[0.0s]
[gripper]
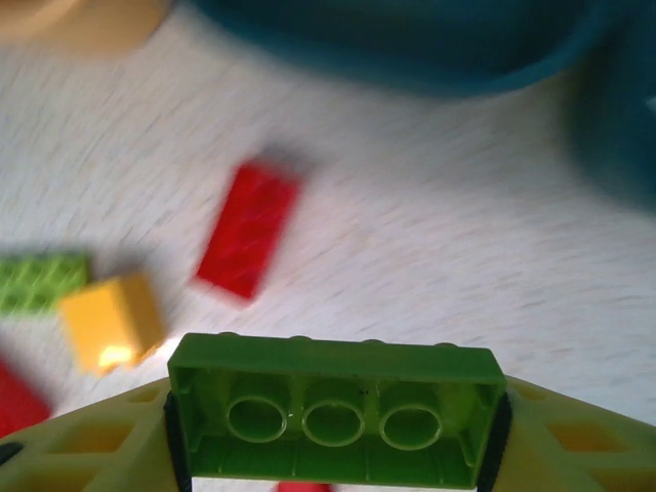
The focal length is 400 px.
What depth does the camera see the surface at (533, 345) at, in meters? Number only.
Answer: 0.207
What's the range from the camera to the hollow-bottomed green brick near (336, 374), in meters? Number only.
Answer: 0.077
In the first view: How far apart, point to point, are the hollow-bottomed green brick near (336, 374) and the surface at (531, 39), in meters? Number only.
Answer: 0.175
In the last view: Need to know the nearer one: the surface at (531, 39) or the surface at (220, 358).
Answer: surface at (220, 358)
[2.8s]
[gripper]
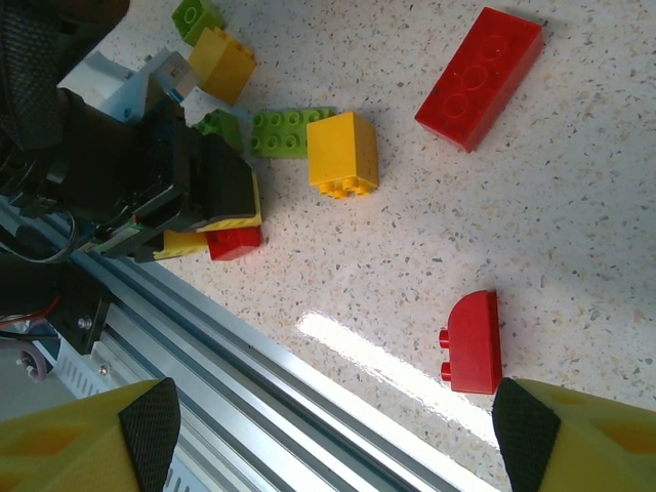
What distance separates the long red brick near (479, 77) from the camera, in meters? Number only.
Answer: 0.201
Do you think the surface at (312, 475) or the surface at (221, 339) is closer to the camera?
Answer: surface at (312, 475)
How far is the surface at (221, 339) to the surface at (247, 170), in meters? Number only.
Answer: 0.138
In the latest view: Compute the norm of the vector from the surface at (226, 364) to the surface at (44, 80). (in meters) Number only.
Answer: 0.229
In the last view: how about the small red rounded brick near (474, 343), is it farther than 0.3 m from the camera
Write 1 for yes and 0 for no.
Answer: 0
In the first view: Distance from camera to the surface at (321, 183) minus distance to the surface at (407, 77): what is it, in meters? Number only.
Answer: 0.072
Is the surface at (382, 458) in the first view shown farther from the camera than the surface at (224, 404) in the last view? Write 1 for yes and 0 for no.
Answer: 0
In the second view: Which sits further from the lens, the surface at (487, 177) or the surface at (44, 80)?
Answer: surface at (487, 177)
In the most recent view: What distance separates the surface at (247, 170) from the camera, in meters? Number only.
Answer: 0.266
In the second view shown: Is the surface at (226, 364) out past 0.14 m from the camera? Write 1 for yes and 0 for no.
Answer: 1
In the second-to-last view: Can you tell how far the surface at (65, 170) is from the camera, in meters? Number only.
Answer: 0.212
